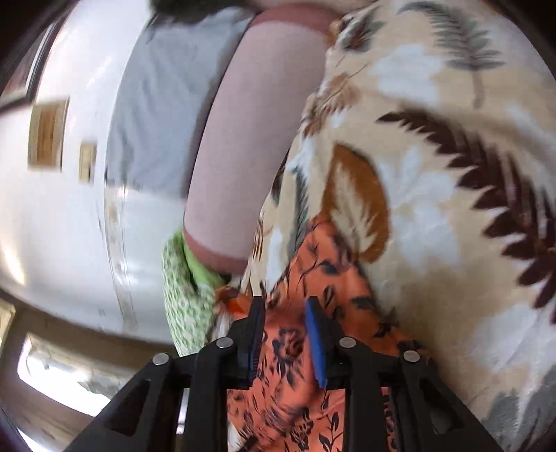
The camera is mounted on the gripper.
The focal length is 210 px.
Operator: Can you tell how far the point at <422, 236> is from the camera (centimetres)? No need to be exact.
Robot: About 14 centimetres.
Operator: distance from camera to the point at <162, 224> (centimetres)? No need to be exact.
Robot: About 78 centimetres.
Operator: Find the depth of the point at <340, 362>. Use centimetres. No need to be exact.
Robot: About 7 centimetres.
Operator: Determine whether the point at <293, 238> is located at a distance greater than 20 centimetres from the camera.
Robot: Yes.
